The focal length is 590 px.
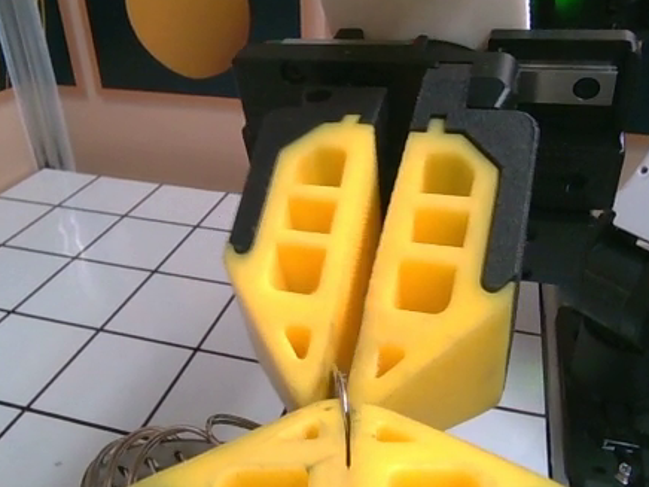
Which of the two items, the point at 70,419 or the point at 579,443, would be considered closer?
the point at 579,443

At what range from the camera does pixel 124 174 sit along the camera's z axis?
91.4 centimetres

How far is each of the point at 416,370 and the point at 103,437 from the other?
16.33 inches

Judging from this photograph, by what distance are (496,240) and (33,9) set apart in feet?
2.892

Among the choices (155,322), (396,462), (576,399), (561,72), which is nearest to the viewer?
(396,462)

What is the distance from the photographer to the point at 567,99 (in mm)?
139

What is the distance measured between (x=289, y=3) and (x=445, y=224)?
67.3 cm

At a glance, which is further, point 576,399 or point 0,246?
point 0,246

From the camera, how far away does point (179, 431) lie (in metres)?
0.419

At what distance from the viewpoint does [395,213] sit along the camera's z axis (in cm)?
11.4

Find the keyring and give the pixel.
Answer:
(346,398)

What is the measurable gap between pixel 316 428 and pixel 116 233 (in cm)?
67.4

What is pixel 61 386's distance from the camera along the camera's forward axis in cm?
49.5

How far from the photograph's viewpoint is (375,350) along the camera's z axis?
4.05 inches

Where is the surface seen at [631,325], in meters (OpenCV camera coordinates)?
(0.204, 0.054, 0.387)

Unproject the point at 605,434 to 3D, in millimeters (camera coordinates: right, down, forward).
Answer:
(206, 140, 432)

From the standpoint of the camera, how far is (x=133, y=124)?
864 millimetres

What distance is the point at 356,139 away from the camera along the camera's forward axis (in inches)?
4.88
